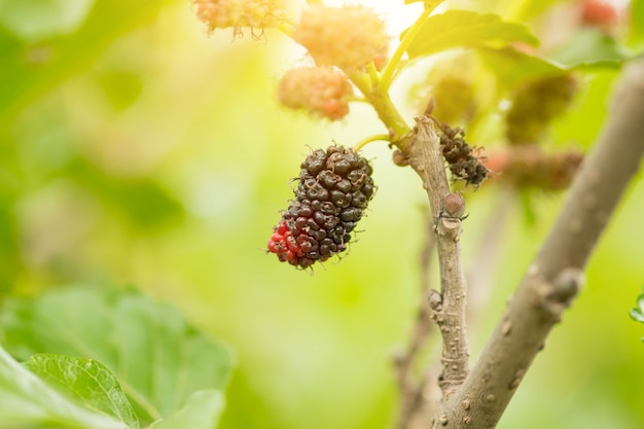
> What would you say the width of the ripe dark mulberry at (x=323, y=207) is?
Best guess: 1.4cm.
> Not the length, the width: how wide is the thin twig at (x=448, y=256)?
Just about 0.4cm.
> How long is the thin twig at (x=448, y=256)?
5.2cm.
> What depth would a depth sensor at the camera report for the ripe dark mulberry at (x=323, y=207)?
That's 21.5cm.
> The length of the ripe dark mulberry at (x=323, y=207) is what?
It comes to about 2.6cm.
